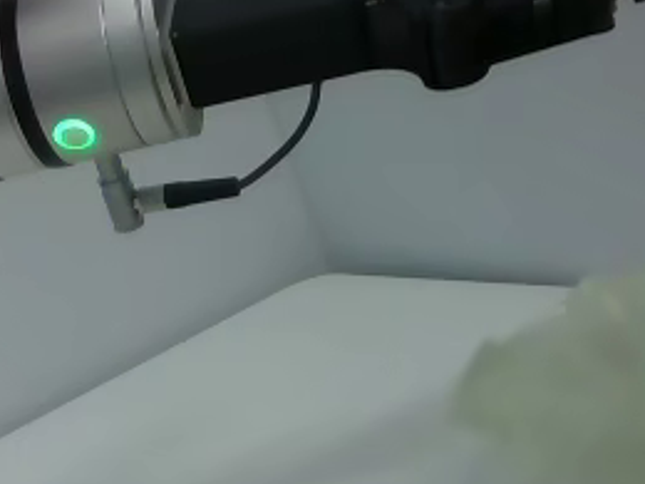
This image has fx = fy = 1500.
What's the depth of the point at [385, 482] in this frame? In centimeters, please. approximately 62.4 cm
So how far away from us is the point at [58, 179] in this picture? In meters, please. approximately 0.910 m
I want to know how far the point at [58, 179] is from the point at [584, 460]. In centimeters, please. approximately 51.1 cm
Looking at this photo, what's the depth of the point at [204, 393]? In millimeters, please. approximately 832 mm
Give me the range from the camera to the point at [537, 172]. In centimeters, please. approximately 78.0 cm
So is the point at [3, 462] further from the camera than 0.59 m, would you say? yes
